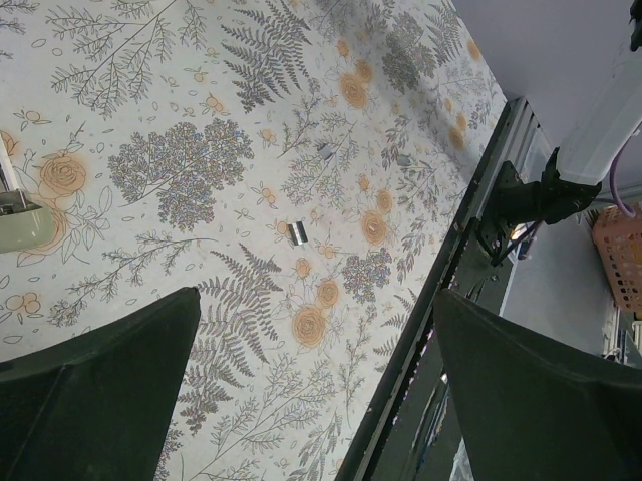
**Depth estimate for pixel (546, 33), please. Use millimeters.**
716 mm.

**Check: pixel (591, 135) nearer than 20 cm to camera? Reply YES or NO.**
NO

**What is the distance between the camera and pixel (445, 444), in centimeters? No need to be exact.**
It's 47 cm away.

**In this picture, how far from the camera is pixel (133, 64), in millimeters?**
The camera is 318 mm from pixel (133, 64).

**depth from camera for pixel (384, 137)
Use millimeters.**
Maybe 505 mm.

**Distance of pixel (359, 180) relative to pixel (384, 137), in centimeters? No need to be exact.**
Approximately 9 cm.

